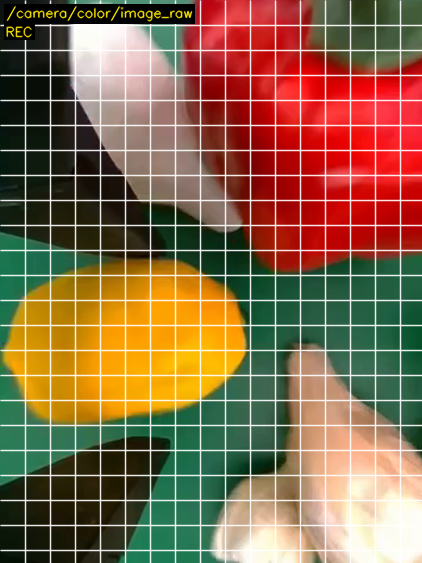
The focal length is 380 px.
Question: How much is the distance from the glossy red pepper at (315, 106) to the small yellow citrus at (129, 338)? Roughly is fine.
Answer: roughly 6cm

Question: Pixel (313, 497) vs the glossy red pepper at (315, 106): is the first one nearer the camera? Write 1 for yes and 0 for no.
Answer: 0

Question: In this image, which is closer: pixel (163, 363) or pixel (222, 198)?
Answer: Pretty sure it's pixel (163, 363).

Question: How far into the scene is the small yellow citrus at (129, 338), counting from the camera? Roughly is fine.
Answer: Estimated at 9cm.

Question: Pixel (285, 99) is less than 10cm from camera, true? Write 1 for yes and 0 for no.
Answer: 1

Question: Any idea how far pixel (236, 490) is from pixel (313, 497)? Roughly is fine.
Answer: About 3cm apart.

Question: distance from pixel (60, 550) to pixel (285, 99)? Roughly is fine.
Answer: Roughly 8cm in a straight line.

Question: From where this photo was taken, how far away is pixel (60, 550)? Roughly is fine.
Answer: 6cm from the camera.

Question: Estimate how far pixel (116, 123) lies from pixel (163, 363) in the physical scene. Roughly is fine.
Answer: They're about 6cm apart.

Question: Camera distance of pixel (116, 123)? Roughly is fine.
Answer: It's roughly 10cm from the lens.

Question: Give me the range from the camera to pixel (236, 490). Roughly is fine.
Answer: Somewhere near 12cm.

